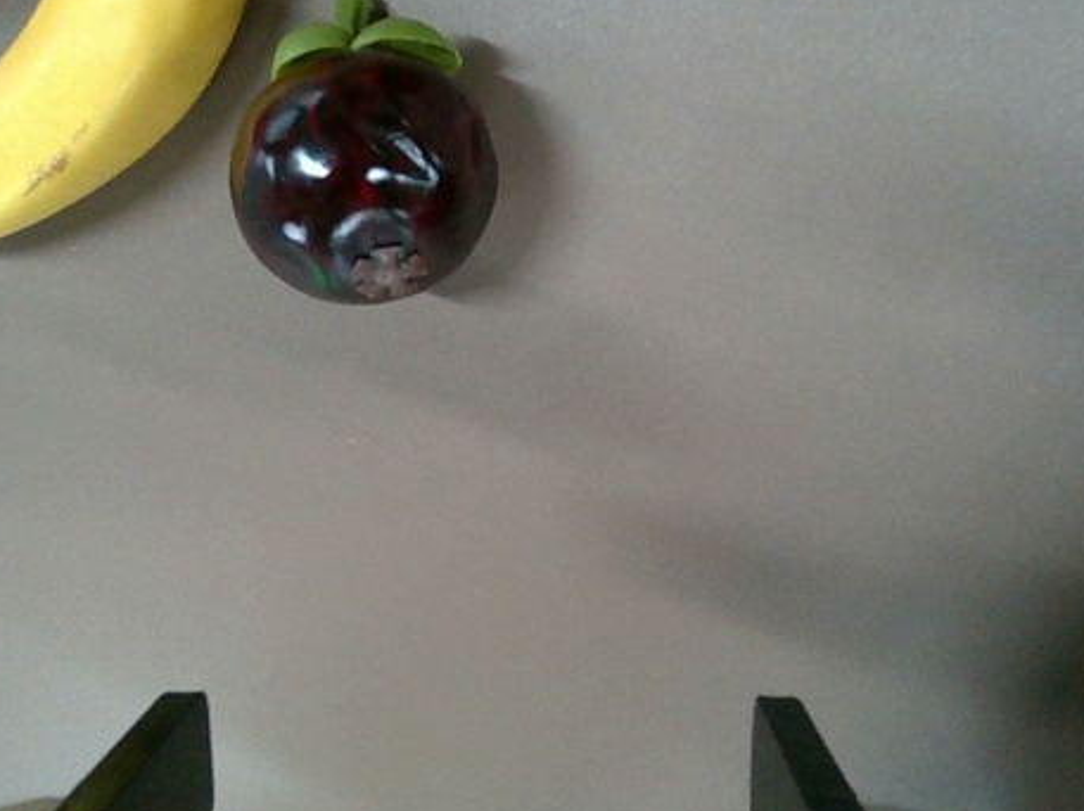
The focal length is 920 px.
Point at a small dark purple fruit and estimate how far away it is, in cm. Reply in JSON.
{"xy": [366, 174], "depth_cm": 19.4}
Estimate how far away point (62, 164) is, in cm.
23.6
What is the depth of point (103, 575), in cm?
33.9
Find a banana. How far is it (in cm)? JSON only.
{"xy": [129, 34], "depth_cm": 21.5}
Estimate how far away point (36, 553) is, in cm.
34.6
